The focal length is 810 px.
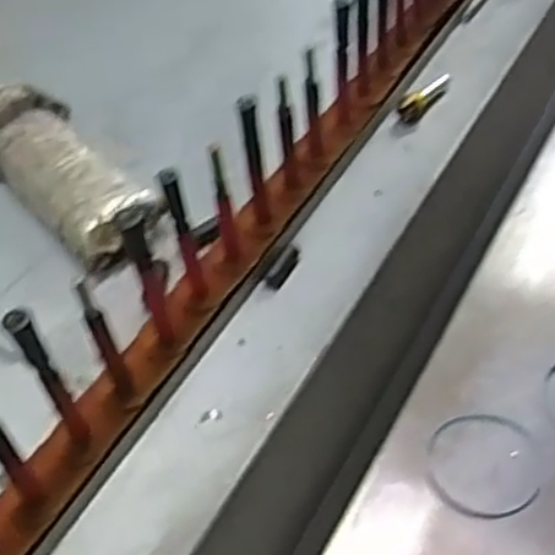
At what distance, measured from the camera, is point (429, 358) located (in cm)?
86.4

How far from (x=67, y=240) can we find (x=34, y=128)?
6.08 inches

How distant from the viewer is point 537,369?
0.816 meters

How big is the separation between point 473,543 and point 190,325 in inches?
12.83

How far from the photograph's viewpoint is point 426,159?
2.654 feet

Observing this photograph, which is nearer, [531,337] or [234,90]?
[531,337]

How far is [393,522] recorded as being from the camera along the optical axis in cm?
76.2

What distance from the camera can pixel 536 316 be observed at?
895mm

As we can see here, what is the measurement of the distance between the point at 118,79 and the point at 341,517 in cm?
55.5

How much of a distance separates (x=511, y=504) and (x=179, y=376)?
33.5 centimetres

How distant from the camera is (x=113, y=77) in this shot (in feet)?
3.137

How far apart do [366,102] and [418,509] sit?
0.408 meters

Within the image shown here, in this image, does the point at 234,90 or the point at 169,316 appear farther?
the point at 234,90

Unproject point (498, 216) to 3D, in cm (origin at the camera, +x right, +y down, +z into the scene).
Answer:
(26.9, -7.5, 98.0)

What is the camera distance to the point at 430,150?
818mm

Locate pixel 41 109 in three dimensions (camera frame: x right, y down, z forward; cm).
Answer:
(-25.3, -18.0, 87.2)

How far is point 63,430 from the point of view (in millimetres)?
612

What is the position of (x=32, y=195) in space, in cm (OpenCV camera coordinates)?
(-23.9, -8.0, 79.7)

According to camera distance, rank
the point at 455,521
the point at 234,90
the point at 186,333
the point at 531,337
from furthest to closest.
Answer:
the point at 234,90 → the point at 531,337 → the point at 455,521 → the point at 186,333

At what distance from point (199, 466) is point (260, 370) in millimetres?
93

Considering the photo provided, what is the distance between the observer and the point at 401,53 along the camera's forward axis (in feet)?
2.898

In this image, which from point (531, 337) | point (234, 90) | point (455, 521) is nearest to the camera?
point (455, 521)

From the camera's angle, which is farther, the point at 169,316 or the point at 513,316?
the point at 513,316
